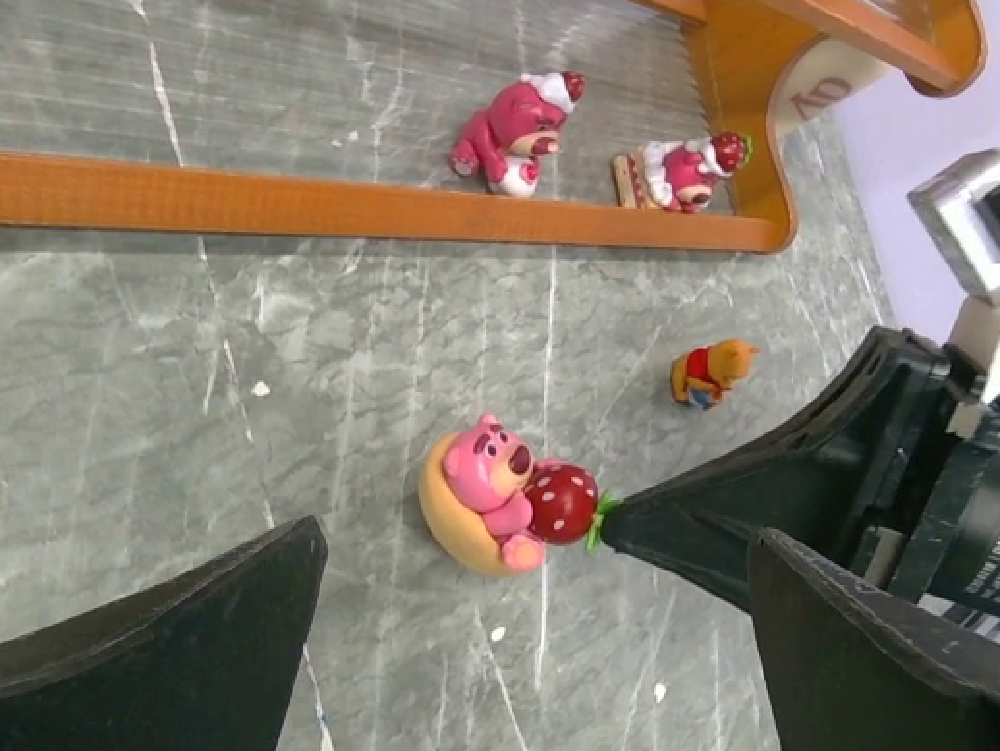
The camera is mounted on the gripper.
What length does the pink toy at (514, 132) have? In cm, please.
Roughly 5.5 cm.
From this photo, how wide is the pink toy at (514, 132)? In cm, please.
Roughly 3.6 cm.
